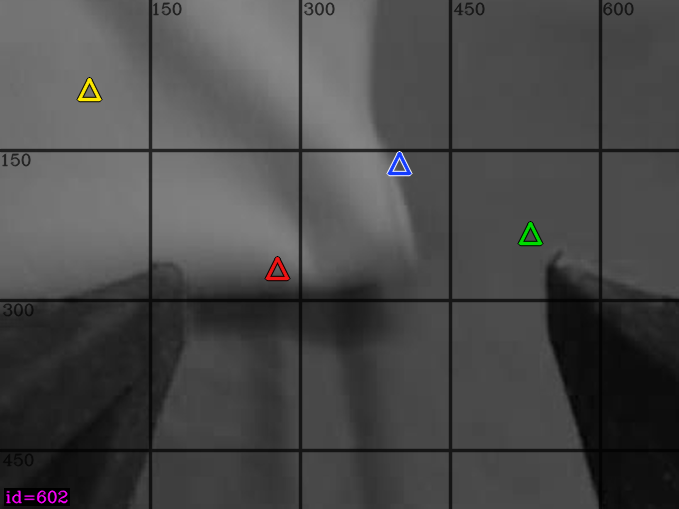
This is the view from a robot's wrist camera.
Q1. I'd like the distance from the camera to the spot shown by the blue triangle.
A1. 37.3 centimetres.

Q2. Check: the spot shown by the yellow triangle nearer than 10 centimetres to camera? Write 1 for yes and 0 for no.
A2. 0

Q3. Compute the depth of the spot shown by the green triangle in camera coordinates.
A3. 37.0 centimetres.

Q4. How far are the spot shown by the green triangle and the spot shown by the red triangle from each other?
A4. 9.0 centimetres.

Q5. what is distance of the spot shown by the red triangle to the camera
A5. 34.2 centimetres.

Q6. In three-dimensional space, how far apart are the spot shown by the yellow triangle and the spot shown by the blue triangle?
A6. 10.7 centimetres.

